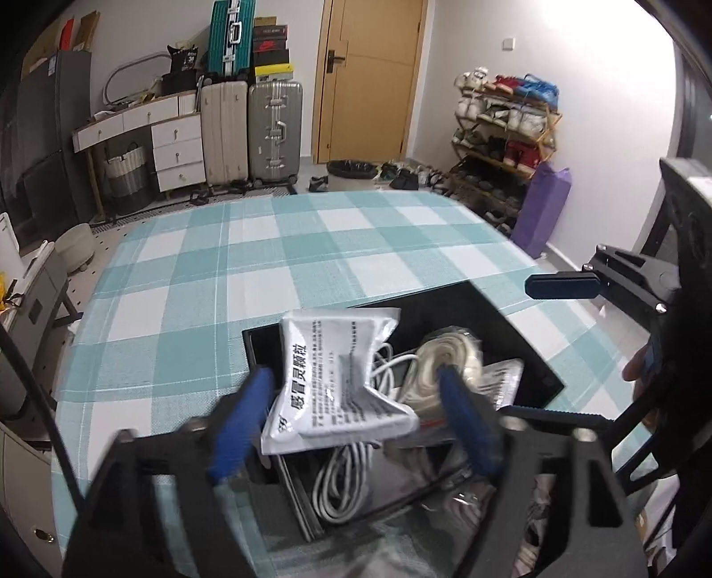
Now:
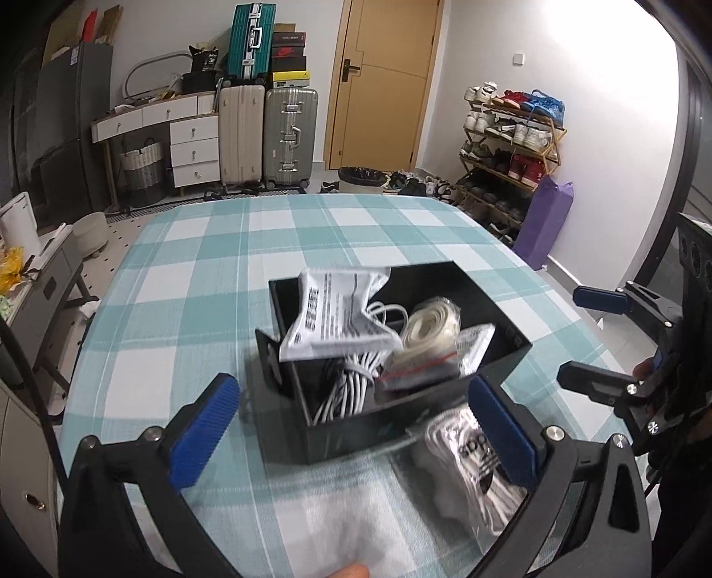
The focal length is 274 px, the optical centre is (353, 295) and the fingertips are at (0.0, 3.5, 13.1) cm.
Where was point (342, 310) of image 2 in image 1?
[338, 375]
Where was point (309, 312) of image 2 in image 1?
[295, 383]
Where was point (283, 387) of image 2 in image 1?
[270, 472]
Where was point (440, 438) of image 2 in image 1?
[463, 512]
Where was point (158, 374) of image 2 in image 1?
[136, 430]
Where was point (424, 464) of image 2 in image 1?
[442, 527]
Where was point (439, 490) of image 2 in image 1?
[458, 552]
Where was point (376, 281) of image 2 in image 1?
[382, 329]
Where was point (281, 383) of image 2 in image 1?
[267, 468]
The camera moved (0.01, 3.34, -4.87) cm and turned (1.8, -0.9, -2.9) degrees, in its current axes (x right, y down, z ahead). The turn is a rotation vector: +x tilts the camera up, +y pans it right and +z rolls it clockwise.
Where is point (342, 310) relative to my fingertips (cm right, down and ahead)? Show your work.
Same point in image 1: (338, 375)
Lens distortion: small
Corrected for the turn = (338, 375) rotated by (-1.8, 0.9, 2.9) degrees = (338, 384)
Shift in y = 384 - 310 = 74 px
Pixels from centre = 384 - 295 = 89 px
Depth = (focal length * move down - pixels from centre * move ahead) / shift = (274 * 3.34 - 89 * (-4.87)) / 74 = (915.16 - (-433.43)) / 74 = 1348.59 / 74 = 18.2 cm
Right of the camera = (x - centre x) * depth / focal length = (342 - 353) * 18.2 / 274 = -0.7 cm
Down from the camera = (y - centre y) * depth / focal length = (310 - 295) * 18.2 / 274 = 1.0 cm
Offset = (right, down, depth) - fingertips = (-0.7, 1.0, 18.2) - (0.0, 3.5, 13.1) = (-0.7, -2.5, 5.1) cm
Would closing now pinch that exact spot? no
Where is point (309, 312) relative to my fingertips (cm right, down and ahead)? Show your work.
Same point in image 1: (295, 383)
Lens distortion: small
Corrected for the turn = (295, 383) rotated by (-1.8, 0.9, 2.9) degrees = (294, 389)
Shift in y = 389 - 312 = 77 px
Pixels from centre = 389 - 295 = 94 px
Depth = (focal length * move down - pixels from centre * move ahead) / shift = (274 * 3.34 - 94 * (-4.87)) / 77 = (915.16 - (-457.78)) / 77 = 1372.94 / 77 = 17.8 cm
Right of the camera = (x - centre x) * depth / focal length = (309 - 353) * 17.8 / 274 = -2.9 cm
Down from the camera = (y - centre y) * depth / focal length = (312 - 295) * 17.8 / 274 = 1.1 cm
Offset = (right, down, depth) - fingertips = (-2.9, 1.1, 17.8) - (0.0, 3.5, 13.1) = (-2.9, -2.4, 4.7) cm
Would closing now pinch that exact spot? no
